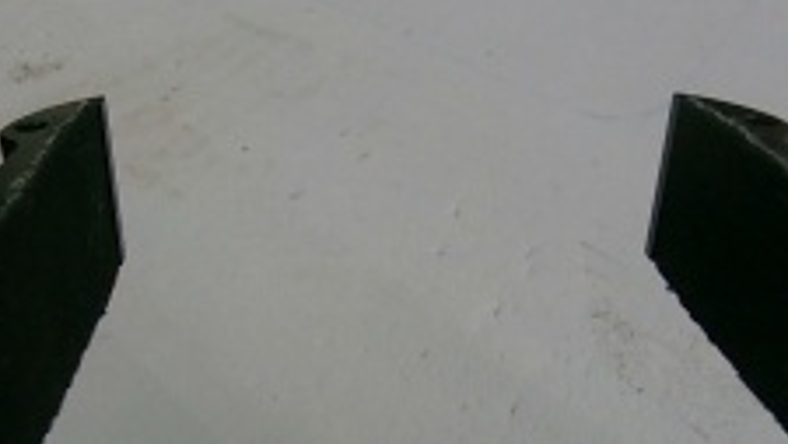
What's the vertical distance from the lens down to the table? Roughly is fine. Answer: 19 centimetres.
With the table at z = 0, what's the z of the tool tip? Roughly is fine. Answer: 11 centimetres.
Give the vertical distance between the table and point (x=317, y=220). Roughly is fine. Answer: 0 centimetres.
